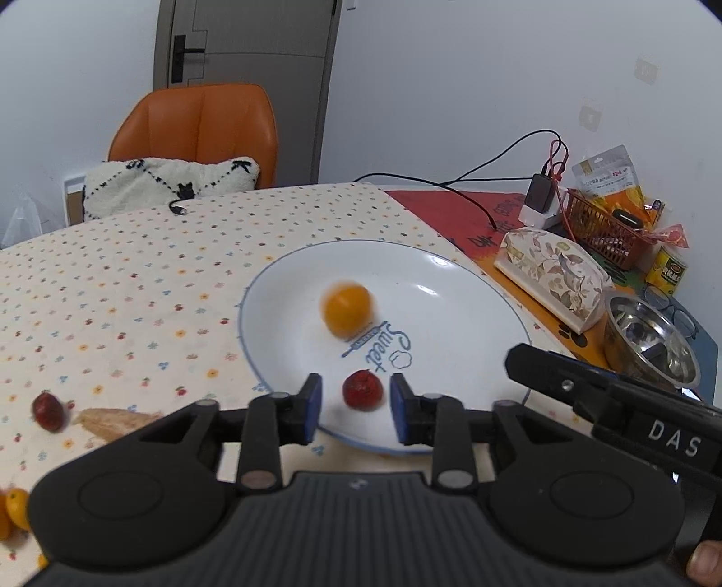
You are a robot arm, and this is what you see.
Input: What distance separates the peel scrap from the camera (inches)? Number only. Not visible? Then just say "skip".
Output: 5.3
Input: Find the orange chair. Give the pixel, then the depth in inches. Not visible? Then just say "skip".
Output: <198, 131>, 29.4 in
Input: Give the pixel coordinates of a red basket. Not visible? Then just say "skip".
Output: <605, 230>
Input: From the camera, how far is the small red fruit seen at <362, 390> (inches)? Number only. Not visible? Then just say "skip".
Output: 7.6
